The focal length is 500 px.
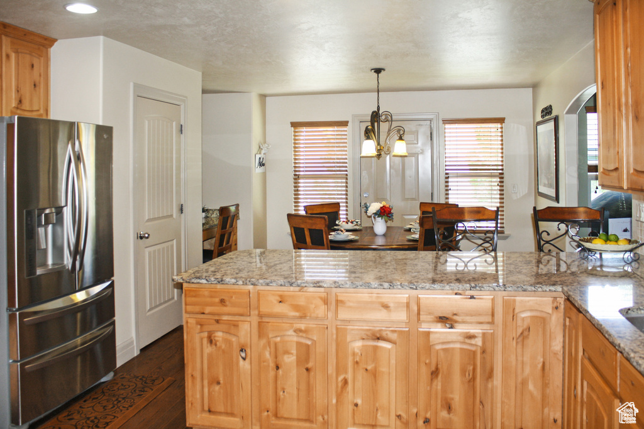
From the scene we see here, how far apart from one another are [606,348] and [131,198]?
332 cm

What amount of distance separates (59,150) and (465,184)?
4.73 meters

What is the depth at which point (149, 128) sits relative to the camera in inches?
161

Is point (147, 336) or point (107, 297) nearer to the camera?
point (107, 297)

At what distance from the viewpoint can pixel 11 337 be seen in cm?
270

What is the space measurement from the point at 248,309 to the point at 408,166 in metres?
4.48

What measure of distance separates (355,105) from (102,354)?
431 centimetres

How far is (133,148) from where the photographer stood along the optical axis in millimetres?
3865

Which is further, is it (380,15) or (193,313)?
(380,15)

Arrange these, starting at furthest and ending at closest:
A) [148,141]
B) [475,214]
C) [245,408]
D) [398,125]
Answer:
[398,125]
[148,141]
[475,214]
[245,408]

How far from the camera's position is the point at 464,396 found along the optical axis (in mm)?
2115

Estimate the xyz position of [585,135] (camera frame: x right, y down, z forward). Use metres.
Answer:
(2.45, -0.73, 4.65)

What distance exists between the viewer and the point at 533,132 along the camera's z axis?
6.07 m

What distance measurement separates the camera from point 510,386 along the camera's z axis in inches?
82.4

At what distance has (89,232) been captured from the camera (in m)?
3.14

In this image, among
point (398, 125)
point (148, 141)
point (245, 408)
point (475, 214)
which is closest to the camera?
point (245, 408)

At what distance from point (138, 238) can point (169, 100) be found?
4.17 ft

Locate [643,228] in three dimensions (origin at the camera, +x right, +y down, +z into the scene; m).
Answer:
(1.82, 0.08, 2.83)

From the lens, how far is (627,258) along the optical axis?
257 centimetres

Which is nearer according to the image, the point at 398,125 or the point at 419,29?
the point at 419,29

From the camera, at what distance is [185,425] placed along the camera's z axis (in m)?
2.71

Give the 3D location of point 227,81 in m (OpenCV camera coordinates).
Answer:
(-1.03, -1.45, 5.46)

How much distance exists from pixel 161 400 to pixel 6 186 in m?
1.51
